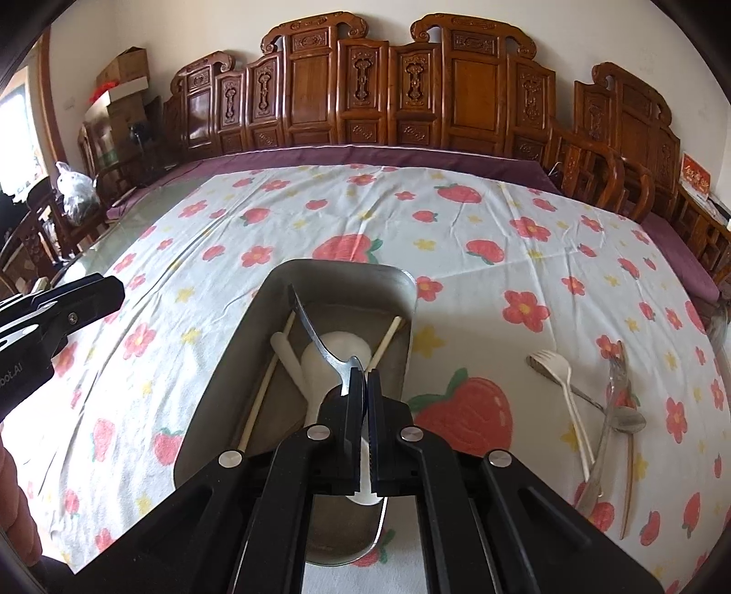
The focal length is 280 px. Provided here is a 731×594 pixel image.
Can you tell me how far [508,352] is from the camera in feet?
0.728

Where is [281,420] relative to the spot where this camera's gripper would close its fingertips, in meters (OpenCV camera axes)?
(-0.063, 0.047, 0.064)

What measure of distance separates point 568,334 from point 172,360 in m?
0.398

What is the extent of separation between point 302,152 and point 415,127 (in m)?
0.471

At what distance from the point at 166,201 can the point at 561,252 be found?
32.58 inches

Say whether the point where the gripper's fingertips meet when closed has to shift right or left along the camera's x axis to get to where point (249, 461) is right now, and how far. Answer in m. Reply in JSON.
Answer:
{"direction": "left", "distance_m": 0.032}

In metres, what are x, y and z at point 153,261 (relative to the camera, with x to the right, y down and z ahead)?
(-0.341, -0.077, 0.359)

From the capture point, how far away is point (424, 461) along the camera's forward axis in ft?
0.213

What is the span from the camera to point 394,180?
1.539ft

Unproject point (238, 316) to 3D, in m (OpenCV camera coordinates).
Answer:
(-0.127, 0.009, 0.267)

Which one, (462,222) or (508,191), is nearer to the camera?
(462,222)

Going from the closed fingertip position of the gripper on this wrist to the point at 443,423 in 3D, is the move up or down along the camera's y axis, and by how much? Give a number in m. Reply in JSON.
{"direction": "down", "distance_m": 0.047}

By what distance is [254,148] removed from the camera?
45.68 inches

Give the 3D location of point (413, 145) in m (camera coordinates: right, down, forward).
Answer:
(0.204, -0.668, 1.005)

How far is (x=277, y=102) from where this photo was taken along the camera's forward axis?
1004 millimetres

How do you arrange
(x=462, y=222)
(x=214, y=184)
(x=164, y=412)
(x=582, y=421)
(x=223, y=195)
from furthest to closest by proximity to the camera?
1. (x=214, y=184)
2. (x=223, y=195)
3. (x=462, y=222)
4. (x=164, y=412)
5. (x=582, y=421)

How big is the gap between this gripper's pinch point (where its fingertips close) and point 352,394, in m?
0.028

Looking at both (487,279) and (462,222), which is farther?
(462,222)

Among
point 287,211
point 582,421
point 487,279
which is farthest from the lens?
point 287,211

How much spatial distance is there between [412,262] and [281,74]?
1273mm

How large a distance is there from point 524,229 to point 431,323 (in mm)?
242

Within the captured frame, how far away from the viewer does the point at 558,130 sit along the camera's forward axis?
27.41 inches

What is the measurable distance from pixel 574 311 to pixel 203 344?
1.280ft

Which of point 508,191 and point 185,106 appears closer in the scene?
point 508,191

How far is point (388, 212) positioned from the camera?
38.9cm

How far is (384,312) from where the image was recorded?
254mm

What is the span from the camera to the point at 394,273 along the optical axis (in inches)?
8.69
